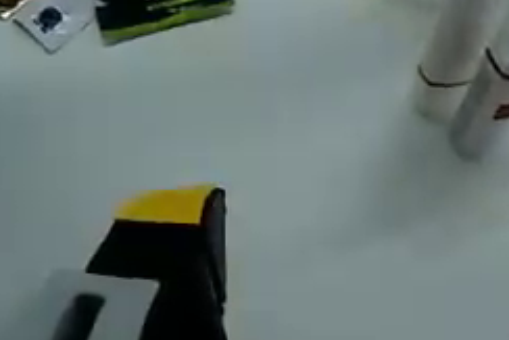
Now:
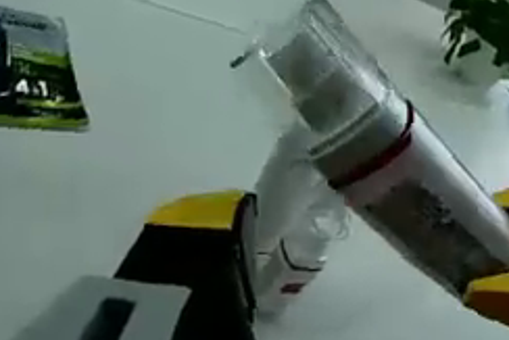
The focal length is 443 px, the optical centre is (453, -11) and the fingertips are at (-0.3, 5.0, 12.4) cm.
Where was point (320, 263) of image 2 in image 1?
out of view
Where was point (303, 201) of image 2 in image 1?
out of view
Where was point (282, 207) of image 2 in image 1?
[482, 10]
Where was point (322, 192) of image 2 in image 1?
out of view
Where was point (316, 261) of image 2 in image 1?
out of view
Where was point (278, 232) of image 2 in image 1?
[479, 44]
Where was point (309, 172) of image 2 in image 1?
out of view
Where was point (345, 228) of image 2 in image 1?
out of view
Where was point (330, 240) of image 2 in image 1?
out of view
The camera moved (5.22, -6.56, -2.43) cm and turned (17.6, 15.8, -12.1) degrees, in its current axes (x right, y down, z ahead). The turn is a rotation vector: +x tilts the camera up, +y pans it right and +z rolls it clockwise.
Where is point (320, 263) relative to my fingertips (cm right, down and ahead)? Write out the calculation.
Same point in image 1: out of view, so can't triangulate
Depth by eye ≈ 24.7 cm
Right of the camera ≈ -9.0 cm
Down from the camera ≈ 18.5 cm
Offset = (right, down, depth) - fingertips = (-9.0, 18.5, 24.7) - (-0.3, 5.0, 12.4) = (-8.7, 13.5, 12.3) cm
Between the fingers? no
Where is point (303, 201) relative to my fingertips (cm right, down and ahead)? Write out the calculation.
Same point in image 1: out of view, so can't triangulate
Depth by eye ≈ 27.0 cm
Right of the camera ≈ -10.4 cm
Down from the camera ≈ 14.7 cm
Offset = (right, down, depth) - fingertips = (-10.4, 14.7, 27.0) - (-0.3, 5.0, 12.4) = (-10.1, 9.7, 14.6) cm
Between the fingers? no
